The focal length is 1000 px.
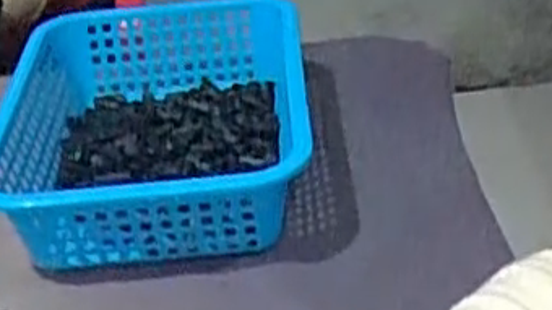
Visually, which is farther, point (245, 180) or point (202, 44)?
point (202, 44)

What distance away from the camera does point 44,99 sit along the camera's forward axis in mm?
801

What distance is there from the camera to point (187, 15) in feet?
2.815

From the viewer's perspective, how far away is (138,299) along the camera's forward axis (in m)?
0.654

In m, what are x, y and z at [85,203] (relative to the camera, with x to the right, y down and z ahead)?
(-0.120, 0.031, 0.632)

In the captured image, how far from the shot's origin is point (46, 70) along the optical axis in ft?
2.707

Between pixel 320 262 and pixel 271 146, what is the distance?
9.5 centimetres

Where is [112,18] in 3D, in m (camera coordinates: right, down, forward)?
(-0.141, -0.118, 0.865)

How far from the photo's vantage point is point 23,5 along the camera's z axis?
42.34 inches

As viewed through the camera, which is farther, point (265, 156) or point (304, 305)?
point (265, 156)

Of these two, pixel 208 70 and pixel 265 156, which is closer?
pixel 265 156

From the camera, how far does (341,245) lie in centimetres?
70.6

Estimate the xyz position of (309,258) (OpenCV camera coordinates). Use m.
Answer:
(0.023, 0.071, 0.689)

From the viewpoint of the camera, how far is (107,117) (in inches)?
32.12

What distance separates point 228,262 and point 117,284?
0.076m

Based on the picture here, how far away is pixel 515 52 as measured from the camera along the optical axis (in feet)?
6.198

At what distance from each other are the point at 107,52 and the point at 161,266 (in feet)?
0.854

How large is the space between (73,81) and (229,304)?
307mm

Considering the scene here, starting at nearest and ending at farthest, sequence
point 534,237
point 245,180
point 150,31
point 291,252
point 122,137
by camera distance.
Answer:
point 245,180 < point 291,252 < point 122,137 < point 150,31 < point 534,237

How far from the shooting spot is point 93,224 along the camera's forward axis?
25.49 inches

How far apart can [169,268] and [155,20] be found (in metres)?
0.266

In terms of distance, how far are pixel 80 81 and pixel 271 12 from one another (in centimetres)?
17.5

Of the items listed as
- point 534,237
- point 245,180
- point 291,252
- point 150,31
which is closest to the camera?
point 245,180
